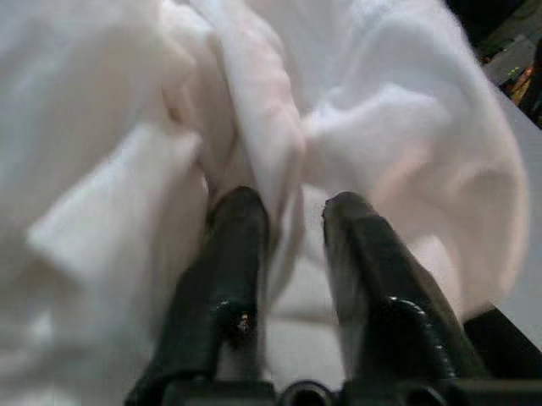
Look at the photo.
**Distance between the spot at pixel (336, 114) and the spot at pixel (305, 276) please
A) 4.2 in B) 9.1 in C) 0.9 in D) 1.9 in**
D

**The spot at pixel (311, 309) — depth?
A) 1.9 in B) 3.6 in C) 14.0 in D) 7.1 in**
B

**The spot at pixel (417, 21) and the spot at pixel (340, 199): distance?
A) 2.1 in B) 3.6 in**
A

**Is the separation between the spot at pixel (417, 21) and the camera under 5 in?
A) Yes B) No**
A

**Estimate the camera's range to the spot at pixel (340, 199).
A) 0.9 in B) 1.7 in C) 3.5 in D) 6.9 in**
C

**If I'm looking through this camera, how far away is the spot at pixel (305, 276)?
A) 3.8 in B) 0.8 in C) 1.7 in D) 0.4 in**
A

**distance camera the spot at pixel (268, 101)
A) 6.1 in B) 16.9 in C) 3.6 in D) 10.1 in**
C

